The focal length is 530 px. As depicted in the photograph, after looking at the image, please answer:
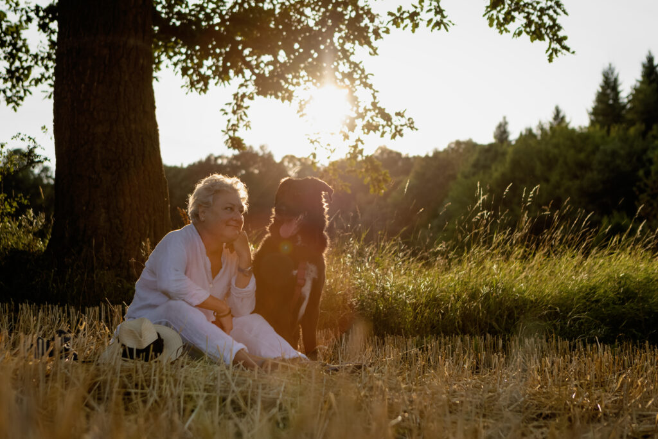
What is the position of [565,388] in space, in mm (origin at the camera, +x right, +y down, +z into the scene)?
(1309, 937, 2955)

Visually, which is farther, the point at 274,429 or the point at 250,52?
the point at 250,52

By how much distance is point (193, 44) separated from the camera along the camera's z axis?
7867 millimetres

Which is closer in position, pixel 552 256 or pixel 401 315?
pixel 401 315

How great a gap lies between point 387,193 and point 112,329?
3474 centimetres

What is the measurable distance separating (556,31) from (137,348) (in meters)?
6.99

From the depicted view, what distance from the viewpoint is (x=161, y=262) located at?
3520 millimetres

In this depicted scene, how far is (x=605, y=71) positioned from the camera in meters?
44.6

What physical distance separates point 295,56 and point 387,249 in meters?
3.15

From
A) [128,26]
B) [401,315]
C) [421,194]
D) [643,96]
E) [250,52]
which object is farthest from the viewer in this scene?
[421,194]

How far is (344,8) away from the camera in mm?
7242

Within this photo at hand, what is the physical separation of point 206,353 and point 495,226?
18.4ft

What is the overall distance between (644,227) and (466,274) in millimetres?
17039

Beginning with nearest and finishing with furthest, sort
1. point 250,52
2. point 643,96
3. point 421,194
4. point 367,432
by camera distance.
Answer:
point 367,432, point 250,52, point 643,96, point 421,194

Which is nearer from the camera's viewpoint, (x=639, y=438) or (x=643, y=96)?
(x=639, y=438)

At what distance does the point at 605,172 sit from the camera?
26.7 meters

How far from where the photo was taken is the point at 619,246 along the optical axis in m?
7.85

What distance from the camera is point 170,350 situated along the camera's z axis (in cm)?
314

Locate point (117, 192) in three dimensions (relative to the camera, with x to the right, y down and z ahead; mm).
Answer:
(-2537, -323, 6387)

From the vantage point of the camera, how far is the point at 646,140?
91.5 ft

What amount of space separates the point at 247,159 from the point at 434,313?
42.6m

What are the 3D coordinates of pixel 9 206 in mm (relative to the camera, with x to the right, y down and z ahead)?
(-4244, -171, 7090)

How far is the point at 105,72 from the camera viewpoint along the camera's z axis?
6551 mm
